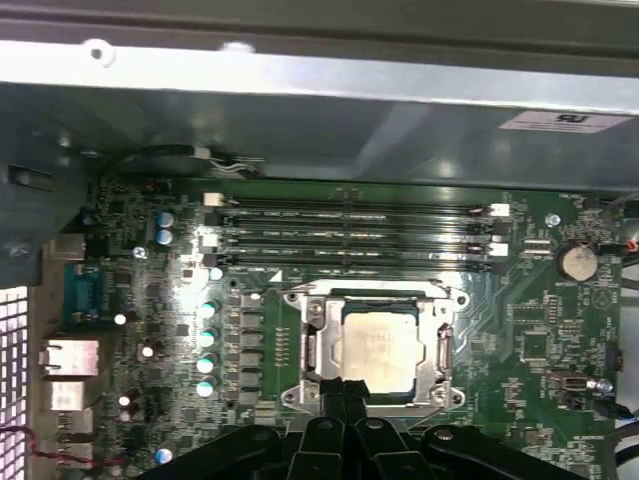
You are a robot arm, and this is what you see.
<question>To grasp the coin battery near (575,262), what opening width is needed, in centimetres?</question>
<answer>2.3cm.</answer>
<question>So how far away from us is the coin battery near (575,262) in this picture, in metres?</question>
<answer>0.221m.</answer>
